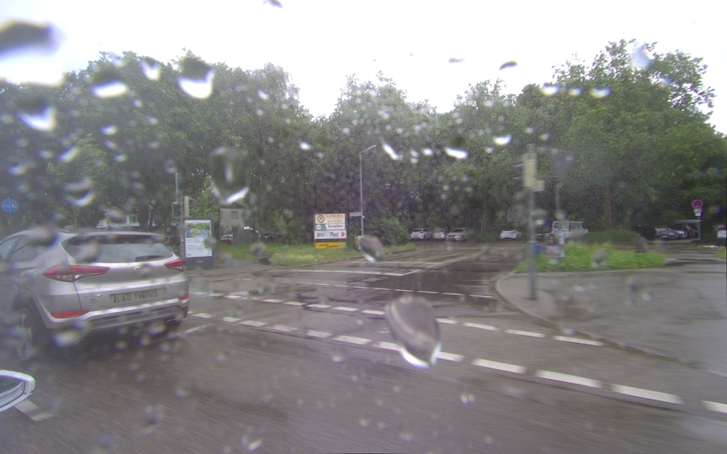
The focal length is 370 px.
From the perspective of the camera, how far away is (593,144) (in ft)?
101

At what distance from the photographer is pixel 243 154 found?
35732 mm

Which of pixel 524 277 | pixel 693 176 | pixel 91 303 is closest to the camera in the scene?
pixel 91 303

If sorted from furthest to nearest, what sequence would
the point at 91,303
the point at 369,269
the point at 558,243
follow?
the point at 369,269 → the point at 558,243 → the point at 91,303

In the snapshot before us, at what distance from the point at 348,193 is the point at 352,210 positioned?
114 inches

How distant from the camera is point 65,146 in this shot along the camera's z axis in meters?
23.3

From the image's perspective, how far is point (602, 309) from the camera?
24.0 ft

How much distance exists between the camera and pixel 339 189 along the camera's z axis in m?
34.8

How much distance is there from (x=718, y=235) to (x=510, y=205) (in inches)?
842

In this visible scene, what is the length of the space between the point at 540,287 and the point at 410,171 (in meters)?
32.2

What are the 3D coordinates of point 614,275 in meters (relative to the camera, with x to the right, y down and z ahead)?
(7.39, 1.19, 10.97)

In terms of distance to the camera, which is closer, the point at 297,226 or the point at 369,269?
the point at 369,269

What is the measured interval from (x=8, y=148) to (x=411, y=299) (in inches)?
1116

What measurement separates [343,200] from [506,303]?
25.7 metres

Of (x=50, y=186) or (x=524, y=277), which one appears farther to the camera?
(x=50, y=186)

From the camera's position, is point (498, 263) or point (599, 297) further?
point (498, 263)

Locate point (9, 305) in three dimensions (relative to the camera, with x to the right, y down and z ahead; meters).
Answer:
(-4.56, 0.88, 4.78)

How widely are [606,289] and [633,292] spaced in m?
0.56

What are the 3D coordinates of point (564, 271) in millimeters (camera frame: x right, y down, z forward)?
(6887, 1237, 12764)

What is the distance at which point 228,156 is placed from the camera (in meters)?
32.5

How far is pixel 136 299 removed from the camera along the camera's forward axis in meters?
4.54

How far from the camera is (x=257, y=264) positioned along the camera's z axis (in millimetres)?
18969

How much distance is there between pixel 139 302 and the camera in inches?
180
